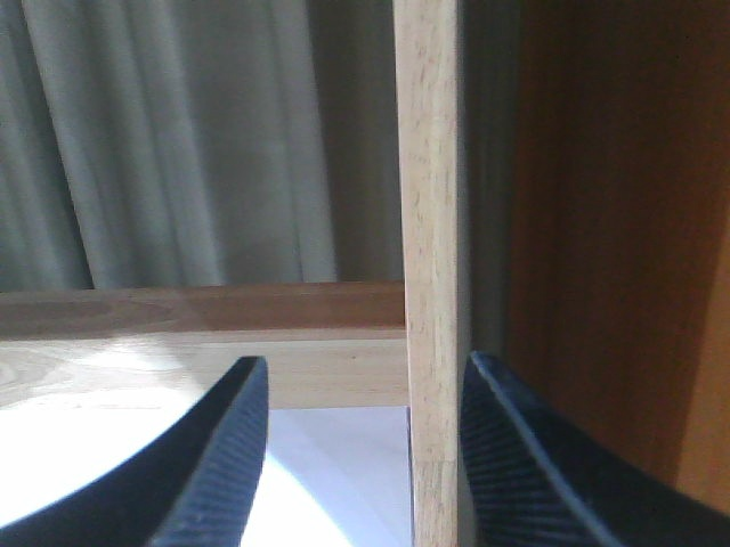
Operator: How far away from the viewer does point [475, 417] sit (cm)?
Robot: ~10.9 cm
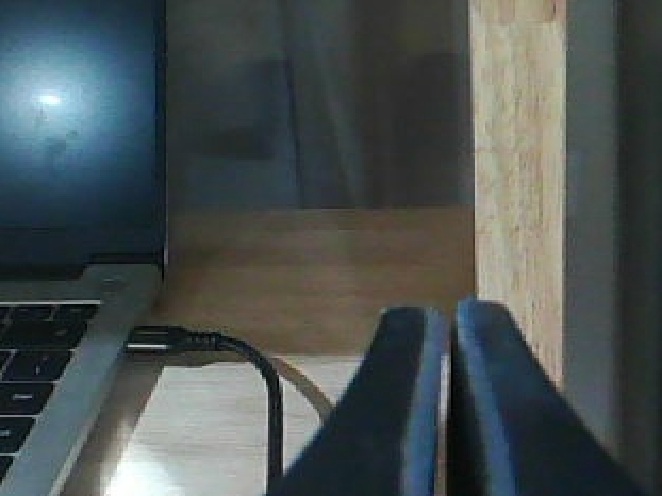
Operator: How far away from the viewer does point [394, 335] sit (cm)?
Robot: ~10.5 cm
